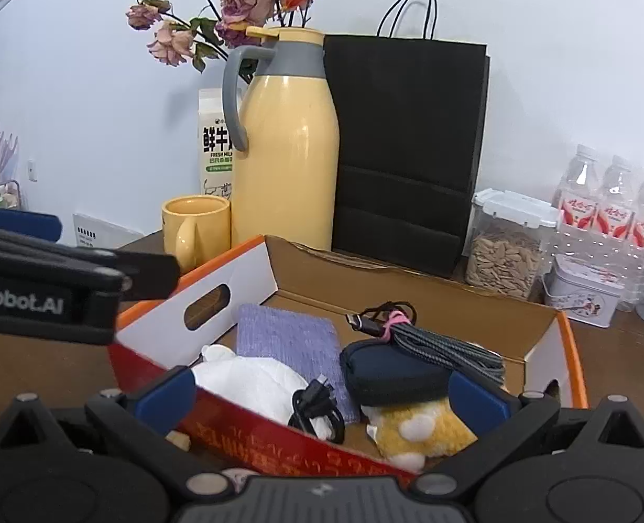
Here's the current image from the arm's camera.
which is deeper the spot at pixel <265, 337> or the spot at pixel <284, 66>
The spot at pixel <284, 66>.
How much is the distance from the spot at pixel <265, 337> to the spot at pixel <250, 168> in cm?
22 cm.
What is the distance between the camera and the spot at pixel <634, 102> in cm?
41 cm.
I want the one farther from the camera, the spot at pixel <9, 221> or the spot at pixel <336, 438>.
The spot at pixel <336, 438>.
please estimate depth for the spot at pixel <250, 168>
Give it in cm.
46 cm.
